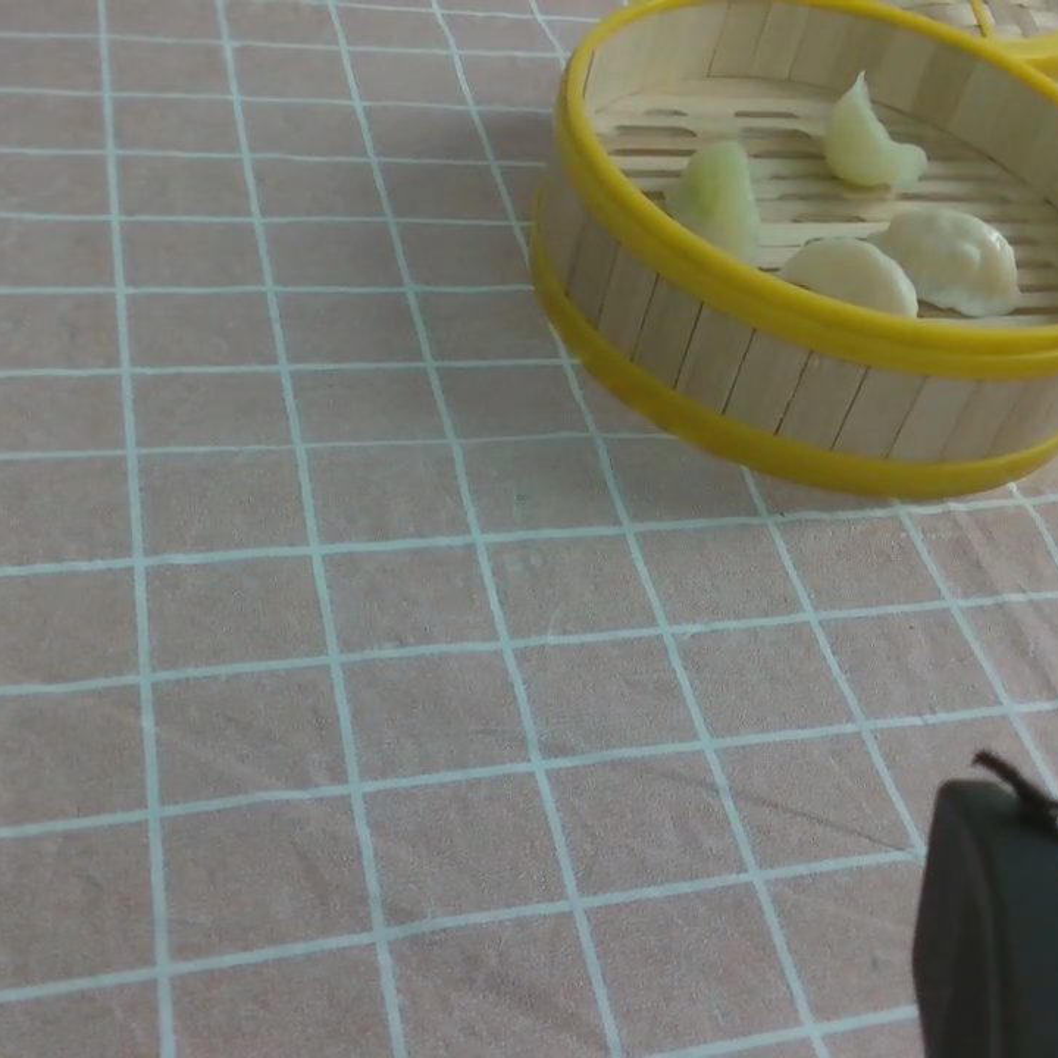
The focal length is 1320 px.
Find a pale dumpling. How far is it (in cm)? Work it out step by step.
Position in the image: (841, 269)
Edges: (795, 253), (914, 290)
Size in the image = sqrt((914 - 795)**2 + (290 - 253)**2) = 125 px
Real size ~ 4.4 cm
Depth = focal length * real size / size in the image = 1320 * 4.4 / 125 = 46.5 cm
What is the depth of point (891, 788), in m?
0.379
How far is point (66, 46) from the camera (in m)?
0.547
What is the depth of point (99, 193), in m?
0.486
